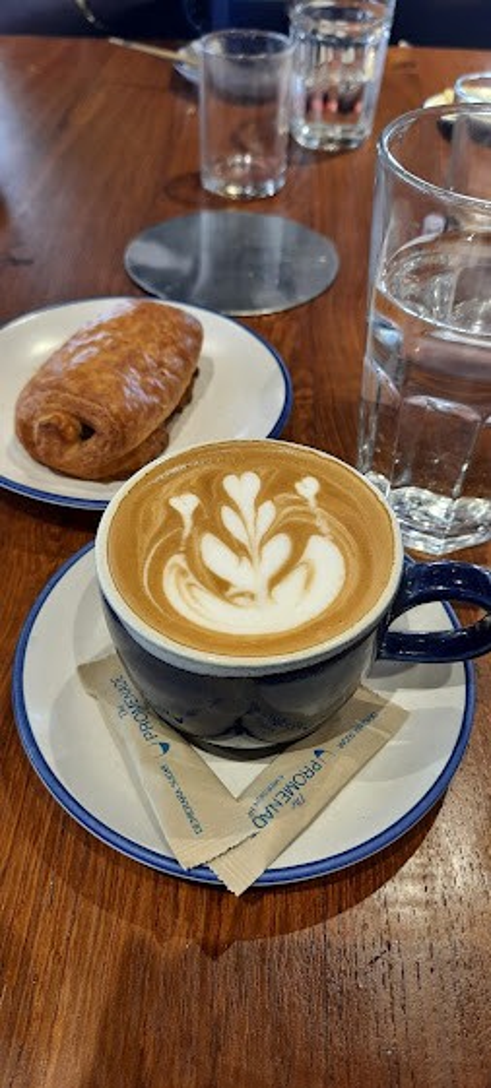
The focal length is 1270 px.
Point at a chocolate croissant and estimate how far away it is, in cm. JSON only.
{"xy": [111, 392], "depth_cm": 51.3}
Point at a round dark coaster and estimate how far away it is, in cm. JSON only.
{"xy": [231, 262], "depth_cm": 67.3}
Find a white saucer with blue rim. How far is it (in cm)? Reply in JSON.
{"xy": [115, 790], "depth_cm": 38.9}
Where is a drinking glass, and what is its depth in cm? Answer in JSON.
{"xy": [245, 113], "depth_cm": 74.5}
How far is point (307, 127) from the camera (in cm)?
79.7
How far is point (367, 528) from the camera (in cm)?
40.2
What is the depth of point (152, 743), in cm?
40.3
